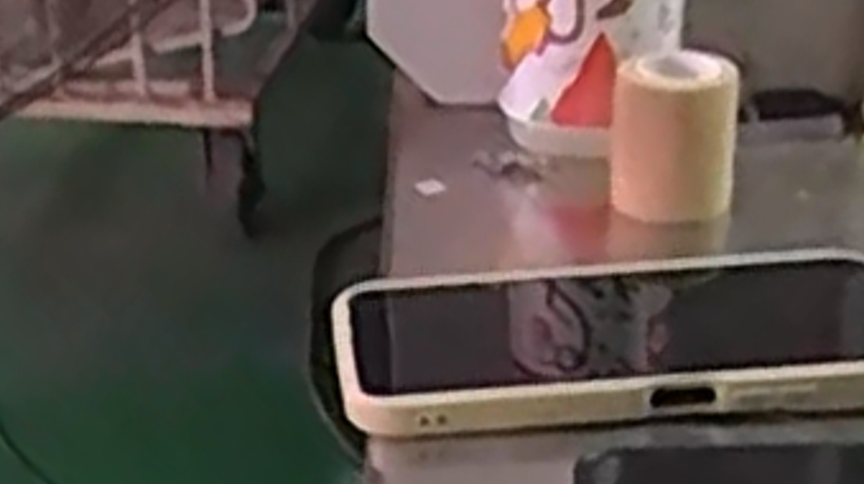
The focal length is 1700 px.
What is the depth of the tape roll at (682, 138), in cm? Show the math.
Edge pixels: (674, 49), (674, 227)
Physical span ~ 6.4 cm
Span in the image = 227 - 49 = 178 px
Depth = focal length * physical span / span in the image = 1700 * 6.4 / 178 = 61.1 cm
